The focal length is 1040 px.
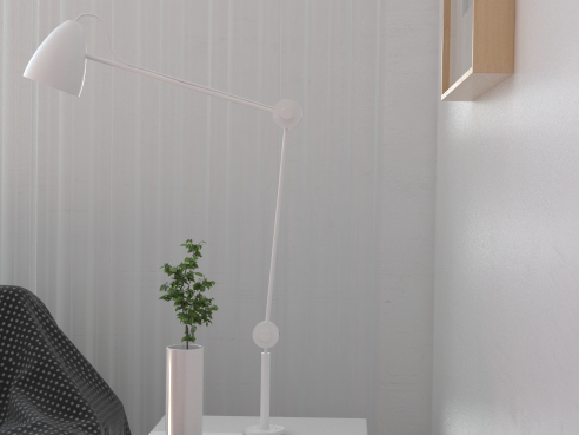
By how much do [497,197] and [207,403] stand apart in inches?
46.0

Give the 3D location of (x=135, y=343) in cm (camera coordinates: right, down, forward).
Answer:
(-34, 28, 235)

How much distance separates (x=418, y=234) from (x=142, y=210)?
2.05 ft

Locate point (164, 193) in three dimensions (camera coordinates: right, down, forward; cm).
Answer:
(-28, -5, 233)

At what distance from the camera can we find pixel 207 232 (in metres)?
2.33

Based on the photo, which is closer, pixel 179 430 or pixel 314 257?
pixel 179 430

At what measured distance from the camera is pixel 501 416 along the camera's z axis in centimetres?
131

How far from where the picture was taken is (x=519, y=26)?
1214mm

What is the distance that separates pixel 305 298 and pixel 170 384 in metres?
0.94

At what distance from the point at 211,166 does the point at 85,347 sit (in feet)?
1.60

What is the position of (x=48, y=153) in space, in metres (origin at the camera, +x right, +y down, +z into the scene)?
(-0.53, -0.14, 2.33)

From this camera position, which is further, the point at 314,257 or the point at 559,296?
the point at 314,257

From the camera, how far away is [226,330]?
234cm

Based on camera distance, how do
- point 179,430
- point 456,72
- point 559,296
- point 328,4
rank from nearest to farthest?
point 559,296 → point 179,430 → point 456,72 → point 328,4

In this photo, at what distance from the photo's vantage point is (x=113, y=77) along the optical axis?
7.67 ft

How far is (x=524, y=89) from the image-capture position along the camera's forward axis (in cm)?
117

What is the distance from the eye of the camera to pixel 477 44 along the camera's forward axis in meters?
1.25

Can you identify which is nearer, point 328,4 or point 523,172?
point 523,172

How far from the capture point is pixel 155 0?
90.6 inches

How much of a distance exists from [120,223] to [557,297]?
4.89ft

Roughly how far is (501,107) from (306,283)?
1057 millimetres

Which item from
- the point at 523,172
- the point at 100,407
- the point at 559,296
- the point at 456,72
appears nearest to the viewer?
the point at 559,296

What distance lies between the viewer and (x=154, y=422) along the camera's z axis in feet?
7.66
